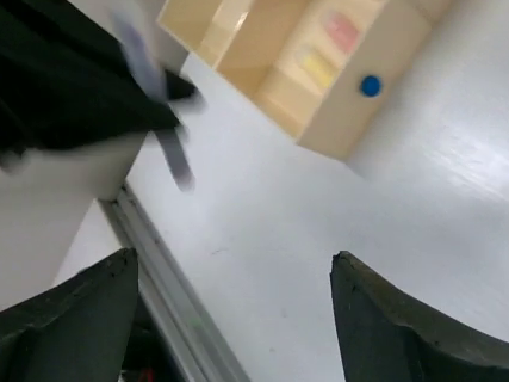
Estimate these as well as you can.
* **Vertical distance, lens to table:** 37.3 cm
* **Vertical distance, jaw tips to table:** 27.1 cm
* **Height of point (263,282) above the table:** 0.0 cm
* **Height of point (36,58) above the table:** 31.2 cm
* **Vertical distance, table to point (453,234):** 0.0 cm
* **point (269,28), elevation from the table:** 3.7 cm
